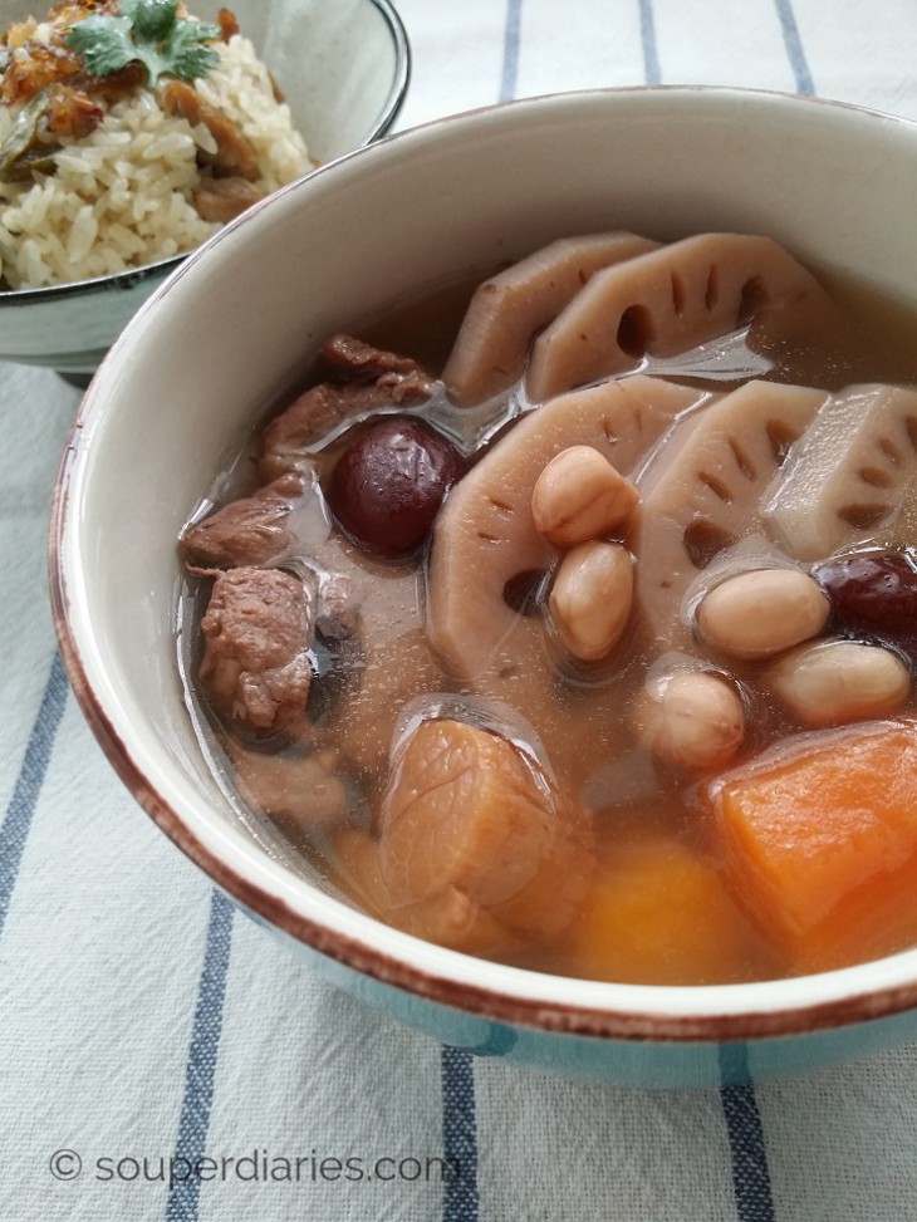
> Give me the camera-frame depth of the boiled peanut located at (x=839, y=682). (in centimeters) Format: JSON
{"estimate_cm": 22}
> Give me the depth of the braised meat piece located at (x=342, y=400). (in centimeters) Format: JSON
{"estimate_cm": 25}
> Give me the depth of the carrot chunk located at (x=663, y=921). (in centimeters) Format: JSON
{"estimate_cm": 21}
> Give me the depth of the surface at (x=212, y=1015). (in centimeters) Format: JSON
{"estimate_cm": 23}
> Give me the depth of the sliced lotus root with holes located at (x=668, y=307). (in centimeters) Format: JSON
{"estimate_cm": 26}
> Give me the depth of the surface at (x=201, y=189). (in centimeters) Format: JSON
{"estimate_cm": 31}
